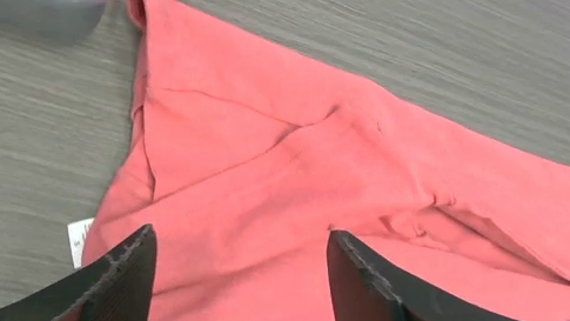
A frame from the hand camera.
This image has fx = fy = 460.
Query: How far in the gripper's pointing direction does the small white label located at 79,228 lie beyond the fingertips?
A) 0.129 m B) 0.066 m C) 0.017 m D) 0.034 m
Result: B
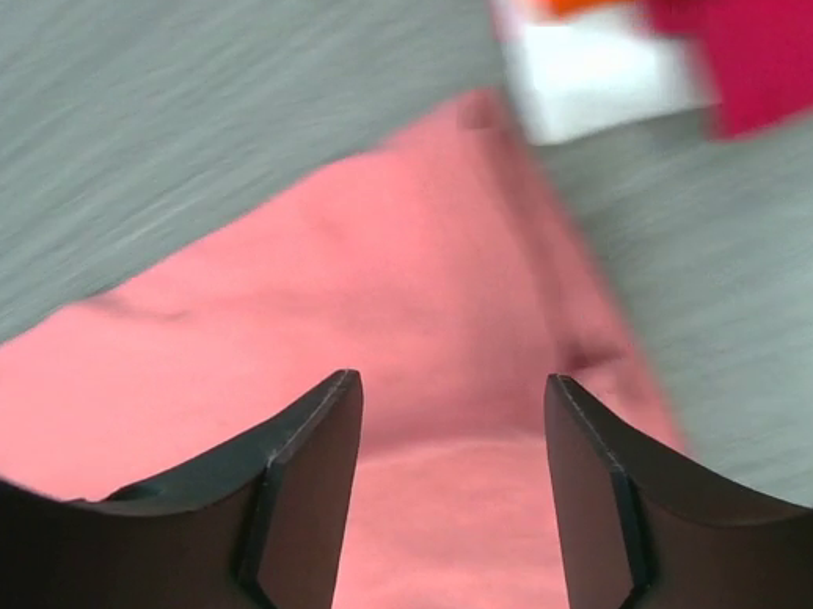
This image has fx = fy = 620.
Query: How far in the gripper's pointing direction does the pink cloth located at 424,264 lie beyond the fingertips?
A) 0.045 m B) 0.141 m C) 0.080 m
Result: C
